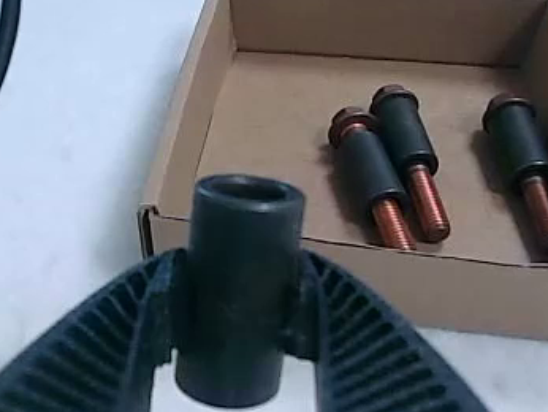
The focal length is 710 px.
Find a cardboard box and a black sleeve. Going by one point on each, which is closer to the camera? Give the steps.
Cardboard box: at (411, 289), depth ~ 22.3 cm
Black sleeve: at (238, 255), depth ~ 11.8 cm
Comparison: 11.8 < 22.3
Closer: black sleeve
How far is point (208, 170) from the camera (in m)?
0.29
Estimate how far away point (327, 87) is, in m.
0.33
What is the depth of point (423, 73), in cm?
33.8
